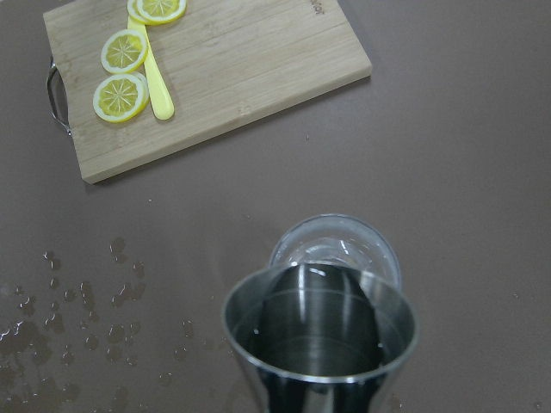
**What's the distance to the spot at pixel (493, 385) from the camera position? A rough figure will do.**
13in, roughly.

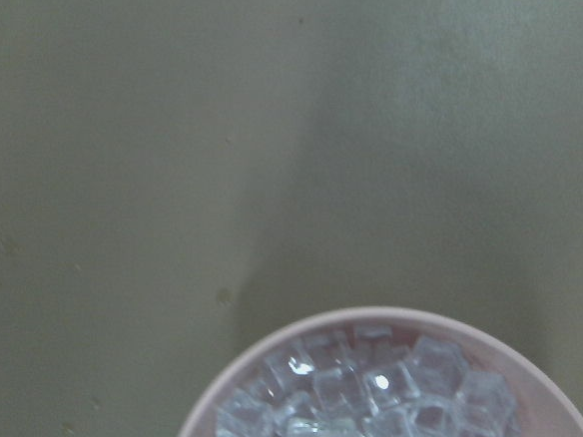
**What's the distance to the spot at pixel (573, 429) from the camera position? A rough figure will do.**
8in, roughly.

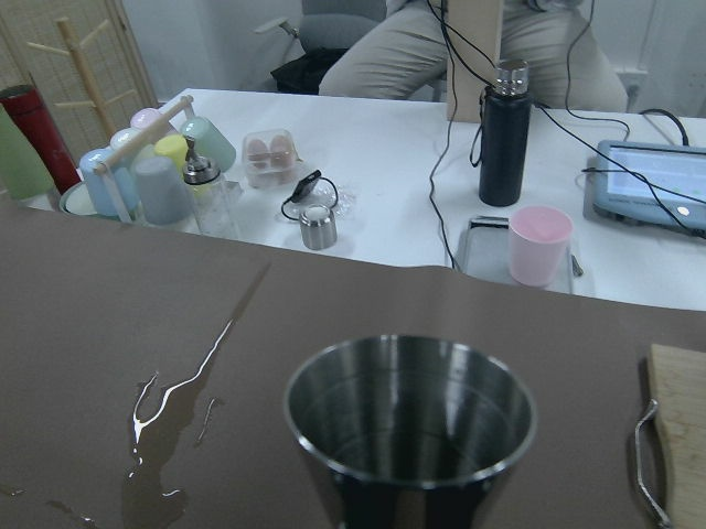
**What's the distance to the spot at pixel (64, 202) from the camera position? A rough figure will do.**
35in, roughly.

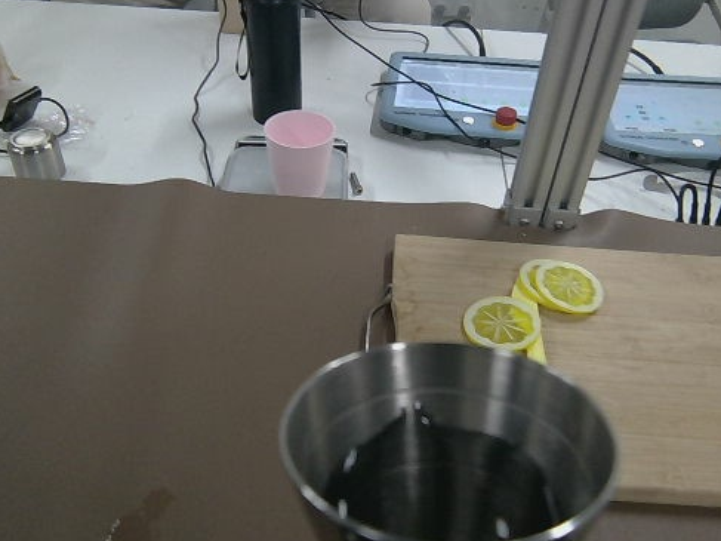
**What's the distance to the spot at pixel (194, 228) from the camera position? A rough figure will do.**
25in, roughly.

